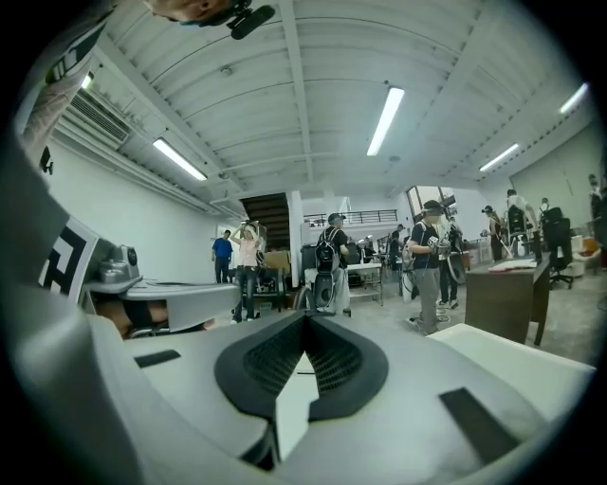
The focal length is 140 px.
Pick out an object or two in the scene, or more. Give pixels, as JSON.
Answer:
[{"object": "people", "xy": [432, 261]}]

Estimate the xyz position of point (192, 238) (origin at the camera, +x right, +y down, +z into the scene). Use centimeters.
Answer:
(-307.2, -3.6, 332.6)

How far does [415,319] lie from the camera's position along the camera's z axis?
1.485 meters

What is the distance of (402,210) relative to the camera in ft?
16.256

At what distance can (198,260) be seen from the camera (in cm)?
352.5

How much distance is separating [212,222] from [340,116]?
448.3 centimetres

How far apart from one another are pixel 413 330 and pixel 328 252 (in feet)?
4.788

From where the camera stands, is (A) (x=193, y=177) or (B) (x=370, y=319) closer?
(B) (x=370, y=319)

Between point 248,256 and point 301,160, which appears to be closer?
point 248,256

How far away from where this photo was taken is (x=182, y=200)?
2.872 meters

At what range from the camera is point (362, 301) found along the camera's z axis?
2.713m

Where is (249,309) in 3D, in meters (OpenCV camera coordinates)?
(-0.880, 1.129, 2.095)

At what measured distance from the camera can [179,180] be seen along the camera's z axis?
8.311ft

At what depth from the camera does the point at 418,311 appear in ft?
5.734

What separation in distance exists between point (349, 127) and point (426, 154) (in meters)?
1.857

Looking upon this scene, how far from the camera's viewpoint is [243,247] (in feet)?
7.378

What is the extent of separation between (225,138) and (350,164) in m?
2.395

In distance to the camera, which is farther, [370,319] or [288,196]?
[288,196]
